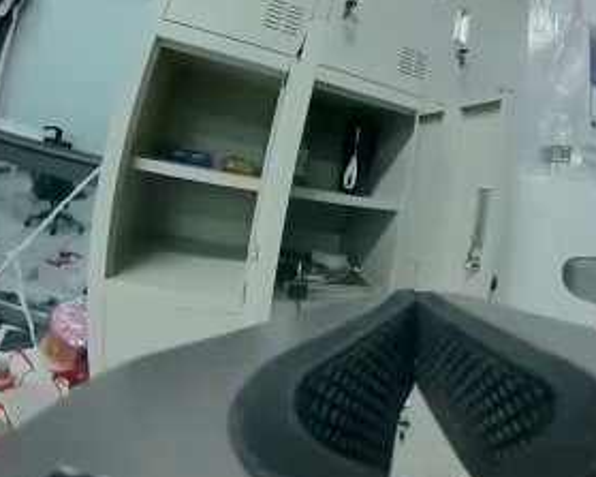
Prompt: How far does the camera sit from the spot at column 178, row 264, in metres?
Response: 0.75 metres

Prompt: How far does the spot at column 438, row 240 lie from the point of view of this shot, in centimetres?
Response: 56 centimetres

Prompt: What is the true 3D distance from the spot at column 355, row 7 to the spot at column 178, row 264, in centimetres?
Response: 66 centimetres

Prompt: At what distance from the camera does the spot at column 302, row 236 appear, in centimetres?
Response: 105 centimetres

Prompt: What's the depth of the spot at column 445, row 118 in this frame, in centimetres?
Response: 53 centimetres

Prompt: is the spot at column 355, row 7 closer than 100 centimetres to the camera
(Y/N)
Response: Y

